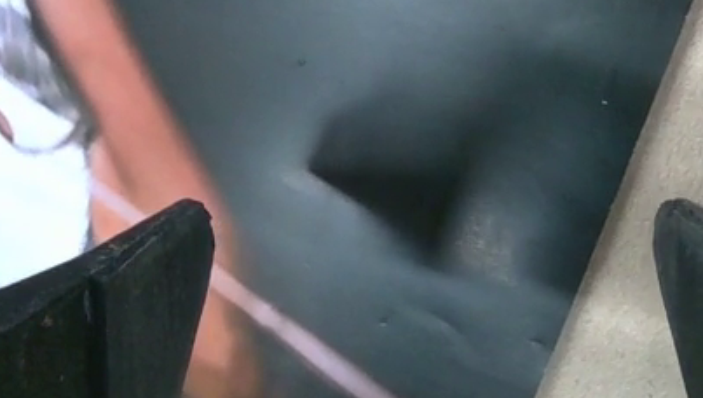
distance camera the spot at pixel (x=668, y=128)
5.6 inches.

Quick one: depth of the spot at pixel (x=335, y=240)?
7.0 inches.

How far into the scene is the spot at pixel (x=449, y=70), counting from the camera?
6.1 inches.

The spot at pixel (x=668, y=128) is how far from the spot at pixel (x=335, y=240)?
3.1 inches.

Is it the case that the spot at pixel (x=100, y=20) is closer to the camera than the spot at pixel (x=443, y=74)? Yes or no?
No.

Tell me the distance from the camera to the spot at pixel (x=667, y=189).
5.7 inches.

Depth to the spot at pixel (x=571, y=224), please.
6.0 inches.

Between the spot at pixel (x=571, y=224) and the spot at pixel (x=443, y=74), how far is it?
1.6 inches.

